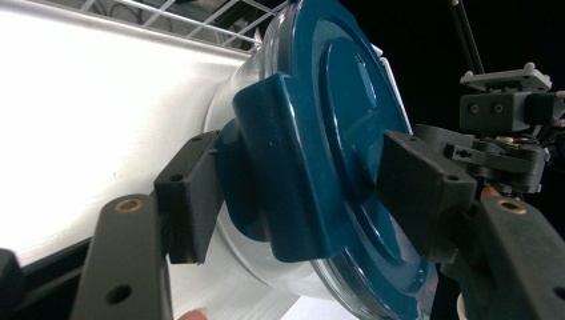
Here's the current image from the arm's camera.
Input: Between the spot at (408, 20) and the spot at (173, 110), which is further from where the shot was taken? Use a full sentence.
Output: Between the spot at (173, 110) and the spot at (408, 20), the more distant from the lens is the spot at (408, 20).
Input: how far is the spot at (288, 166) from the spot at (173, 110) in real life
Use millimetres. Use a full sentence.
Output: Between the spot at (173, 110) and the spot at (288, 166), the distance is 85mm.
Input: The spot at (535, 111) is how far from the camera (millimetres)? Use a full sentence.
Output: The camera sees the spot at (535, 111) at a depth of 213mm.
